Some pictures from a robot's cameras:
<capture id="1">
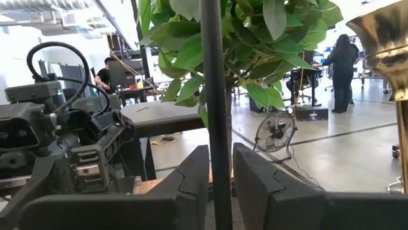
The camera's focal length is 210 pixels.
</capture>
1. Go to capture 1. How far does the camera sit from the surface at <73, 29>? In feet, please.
14.8
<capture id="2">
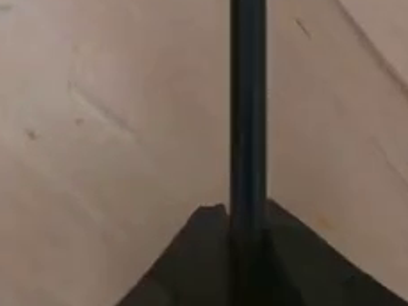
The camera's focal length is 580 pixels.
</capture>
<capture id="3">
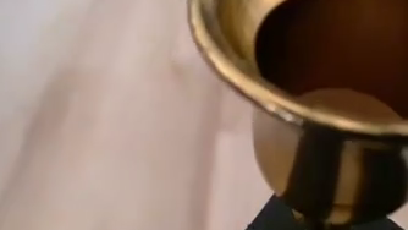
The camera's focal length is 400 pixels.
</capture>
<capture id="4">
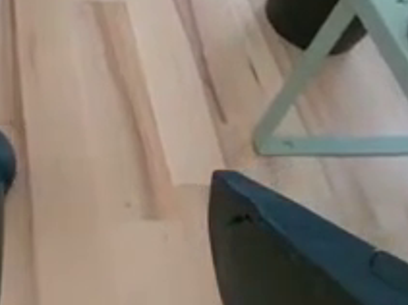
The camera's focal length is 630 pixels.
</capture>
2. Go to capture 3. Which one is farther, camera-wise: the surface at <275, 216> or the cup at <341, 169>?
surface at <275, 216>
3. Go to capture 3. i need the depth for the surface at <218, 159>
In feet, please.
1.0
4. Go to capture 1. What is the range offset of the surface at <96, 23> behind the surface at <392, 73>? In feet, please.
14.4
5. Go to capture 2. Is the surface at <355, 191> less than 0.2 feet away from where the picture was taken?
Nope
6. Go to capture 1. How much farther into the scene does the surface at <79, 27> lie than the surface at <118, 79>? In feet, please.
3.4
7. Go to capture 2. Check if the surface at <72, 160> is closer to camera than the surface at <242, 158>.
Nope
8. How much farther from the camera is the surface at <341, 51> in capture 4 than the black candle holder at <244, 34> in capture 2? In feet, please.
1.5
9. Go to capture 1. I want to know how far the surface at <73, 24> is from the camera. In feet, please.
14.4
